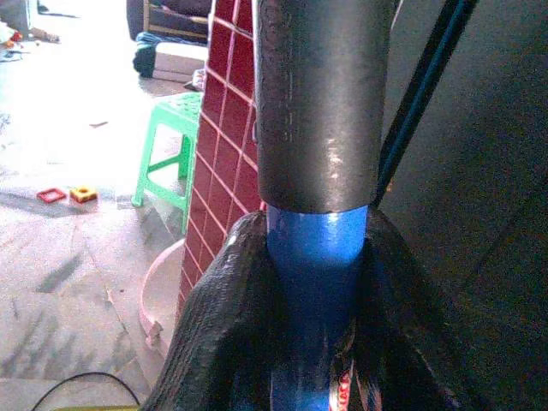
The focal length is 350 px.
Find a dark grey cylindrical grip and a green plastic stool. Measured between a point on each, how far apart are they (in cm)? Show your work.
Dark grey cylindrical grip: at (322, 49), depth ≈ 5.6 cm
Green plastic stool: at (177, 111), depth ≈ 111.4 cm
Offset in the image plane ≈ 41.4 cm
Depth offset = 111.4 - 5.6 = 105.8 cm
Total distance = √(offset in the image plane² + depth offset²) = √(41.4² + 105.8²) = 113.6 cm
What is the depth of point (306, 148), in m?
0.060
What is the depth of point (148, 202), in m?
1.323
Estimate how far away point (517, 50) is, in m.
0.273
